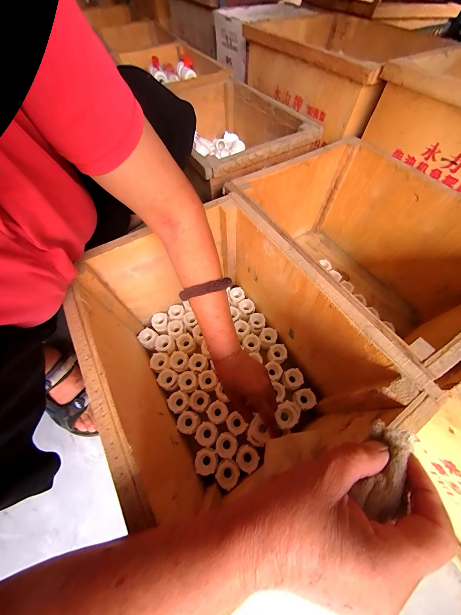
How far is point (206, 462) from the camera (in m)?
0.36
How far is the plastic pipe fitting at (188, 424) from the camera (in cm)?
39.8
